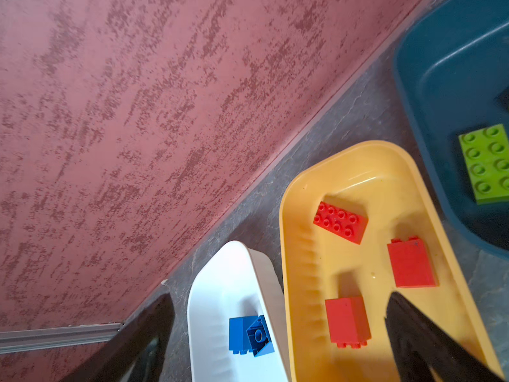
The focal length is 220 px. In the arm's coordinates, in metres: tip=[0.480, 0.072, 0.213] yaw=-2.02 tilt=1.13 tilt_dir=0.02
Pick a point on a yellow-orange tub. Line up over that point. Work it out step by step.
Yellow-orange tub: at (366, 163)
Spot straight below the gripper: (405, 303)
Gap right in the image ≈ 0.001 m
Gap up in the image ≈ 0.140 m
Image right, in the arm's axes = (cos(yaw), sin(yaw)) = (cos(-2.02), sin(-2.02)) = (-0.434, -0.901)
Image up, in the arm's axes = (-sin(yaw), cos(yaw)) = (0.901, -0.434)
Move = gap right × image right + gap up × image up = 0.001 × (-0.434, -0.901) + 0.140 × (0.901, -0.434) = (0.126, -0.062) m
Target = tip + move = (0.480, 0.072) + (0.126, -0.062) = (0.606, 0.010) m
Length of the move = √(0.126² + (-0.062)²) = 0.140 m
Lined up before the move (within 0.02 m)? 0.140 ≥ 0.02, so no
